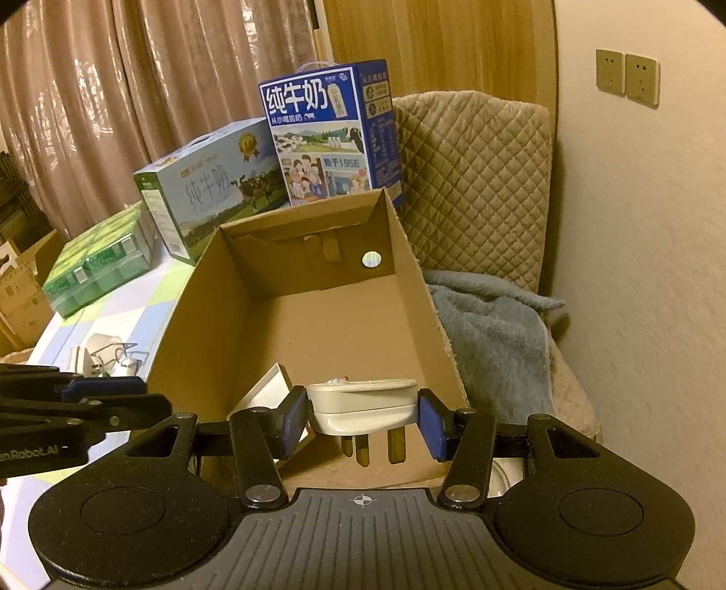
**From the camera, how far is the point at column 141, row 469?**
around 5.6 cm

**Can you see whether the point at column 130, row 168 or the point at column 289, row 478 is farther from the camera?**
the point at column 130, row 168

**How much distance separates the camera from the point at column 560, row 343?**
around 84.8 cm

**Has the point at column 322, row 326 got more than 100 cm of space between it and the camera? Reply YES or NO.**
NO

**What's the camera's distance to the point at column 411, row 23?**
around 47.1 cm

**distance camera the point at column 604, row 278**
around 61.2 cm

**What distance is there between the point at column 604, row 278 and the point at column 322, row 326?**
around 62.3 cm

